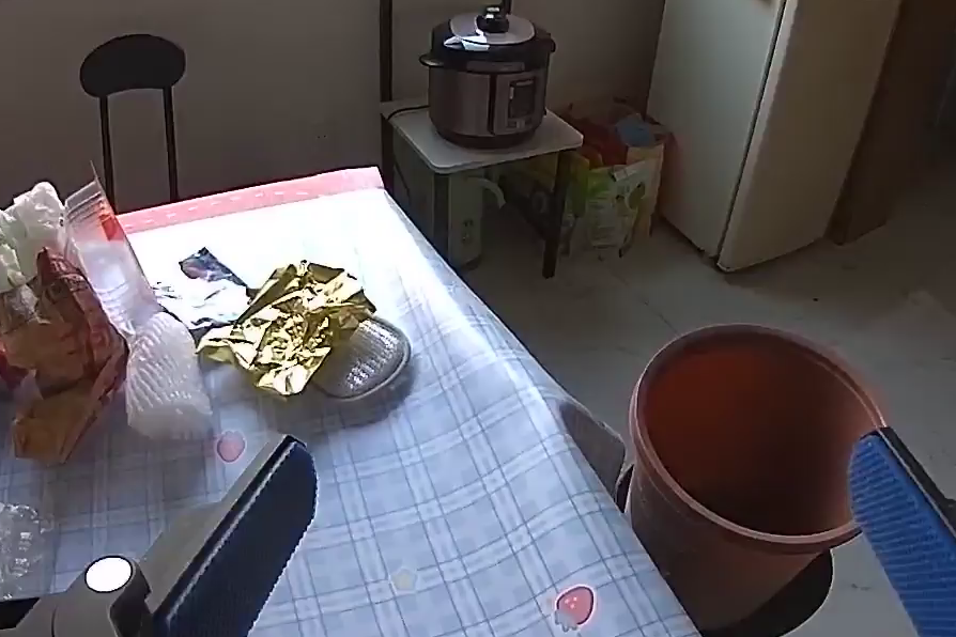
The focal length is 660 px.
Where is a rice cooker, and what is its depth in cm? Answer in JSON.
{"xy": [488, 64], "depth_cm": 132.0}
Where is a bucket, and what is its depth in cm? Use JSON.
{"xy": [743, 421], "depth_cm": 68.8}
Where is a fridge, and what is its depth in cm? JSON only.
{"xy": [761, 78], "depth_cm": 155.0}
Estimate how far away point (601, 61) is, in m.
1.95
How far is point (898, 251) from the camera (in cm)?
211.4
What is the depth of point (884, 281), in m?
1.96
